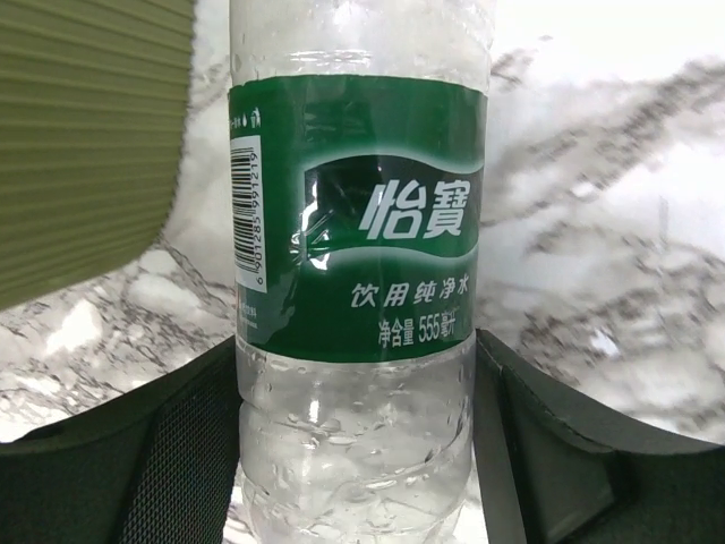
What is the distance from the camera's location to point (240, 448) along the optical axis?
0.127 metres

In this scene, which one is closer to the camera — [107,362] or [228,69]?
[228,69]

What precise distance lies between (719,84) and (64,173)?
6.77 inches

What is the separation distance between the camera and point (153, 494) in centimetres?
8.2

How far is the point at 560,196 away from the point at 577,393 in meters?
0.068

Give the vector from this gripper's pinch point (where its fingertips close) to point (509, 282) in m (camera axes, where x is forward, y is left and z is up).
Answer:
(0.002, -0.046, 0.017)

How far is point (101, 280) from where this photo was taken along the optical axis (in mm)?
210

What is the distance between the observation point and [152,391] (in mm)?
97

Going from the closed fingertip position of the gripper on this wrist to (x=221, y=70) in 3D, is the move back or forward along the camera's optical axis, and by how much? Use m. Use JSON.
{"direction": "forward", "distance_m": 0.019}

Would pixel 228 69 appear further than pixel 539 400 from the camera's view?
Yes

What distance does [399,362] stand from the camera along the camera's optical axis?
103 millimetres

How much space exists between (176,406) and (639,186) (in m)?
0.128

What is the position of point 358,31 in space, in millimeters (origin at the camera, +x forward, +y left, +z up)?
(91, 1, 44)

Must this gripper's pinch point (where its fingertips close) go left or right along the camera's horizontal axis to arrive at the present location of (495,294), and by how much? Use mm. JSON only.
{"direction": "right", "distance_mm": 43}

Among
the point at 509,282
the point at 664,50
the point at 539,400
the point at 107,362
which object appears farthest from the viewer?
the point at 107,362

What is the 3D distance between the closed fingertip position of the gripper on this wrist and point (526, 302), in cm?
5.3

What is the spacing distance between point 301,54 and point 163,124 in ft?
0.298

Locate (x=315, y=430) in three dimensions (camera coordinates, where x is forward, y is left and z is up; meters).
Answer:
(0.104, 0.010, -0.034)

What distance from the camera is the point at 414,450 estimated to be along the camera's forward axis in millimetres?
108

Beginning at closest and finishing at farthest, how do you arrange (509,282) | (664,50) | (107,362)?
1. (664,50)
2. (509,282)
3. (107,362)

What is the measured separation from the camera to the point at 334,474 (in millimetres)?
106

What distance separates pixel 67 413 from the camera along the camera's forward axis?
0.238 m

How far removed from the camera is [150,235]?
0.614 ft

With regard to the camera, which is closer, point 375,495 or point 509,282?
point 375,495

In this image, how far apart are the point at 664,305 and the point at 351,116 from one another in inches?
4.21

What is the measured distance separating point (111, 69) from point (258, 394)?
97mm

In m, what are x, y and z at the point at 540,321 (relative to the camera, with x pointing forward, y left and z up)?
(0.150, -0.056, -0.015)
